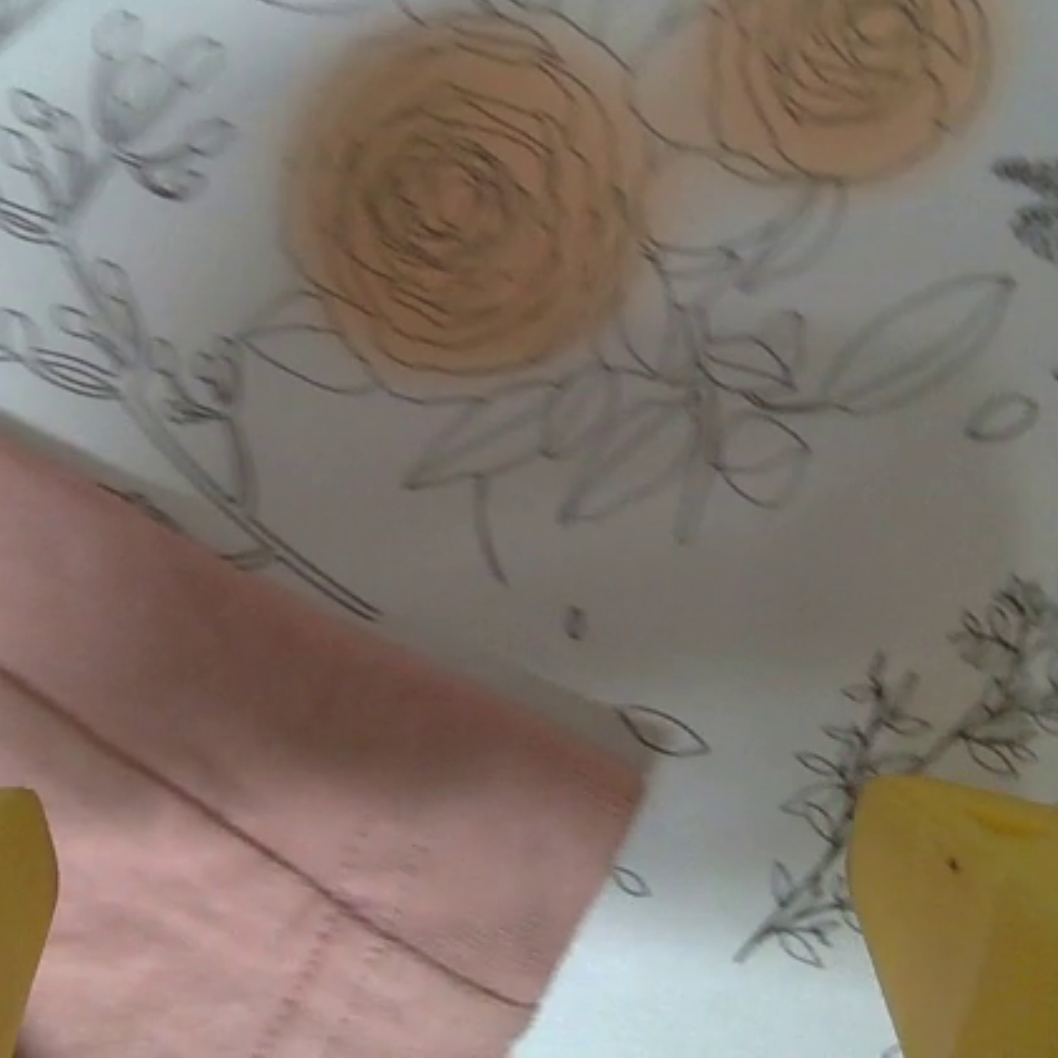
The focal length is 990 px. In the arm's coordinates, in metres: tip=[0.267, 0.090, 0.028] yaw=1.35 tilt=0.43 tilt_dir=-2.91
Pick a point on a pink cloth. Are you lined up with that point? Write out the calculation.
Pink cloth: at (327, 850)
Where the gripper would land: (478, 766)
Offset right in the image ≈ -0.017 m
Offset up in the image ≈ -0.011 m
Image right, in the arm's axes = (cos(yaw), sin(yaw)) = (cos(1.35), sin(1.35)) = (0.219, 0.976)
Image up, in the arm's axes = (-sin(yaw), cos(yaw)) = (-0.976, 0.219)
Move = offset right × image right + offset up × image up = -0.017 × (0.219, 0.976) + (-0.011) × (-0.976, 0.219) = (0.007, -0.019) m
New position = tip + move = (0.267, 0.090) + (0.007, -0.019) = (0.274, 0.071) m
Length of the move = √(0.007² + (-0.019)²) = 0.02025 m
Lined up (within 0.02 m)? 0.02025 ≥ 0.02, so no
